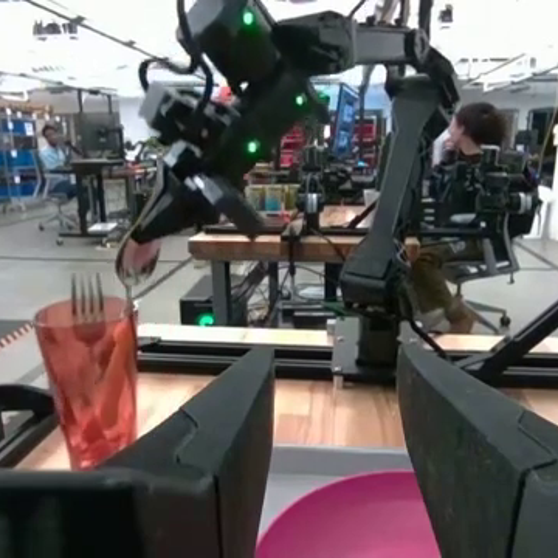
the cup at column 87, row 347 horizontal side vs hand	left
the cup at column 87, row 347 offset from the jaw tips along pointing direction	288 mm
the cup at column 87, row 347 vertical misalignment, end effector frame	down by 144 mm
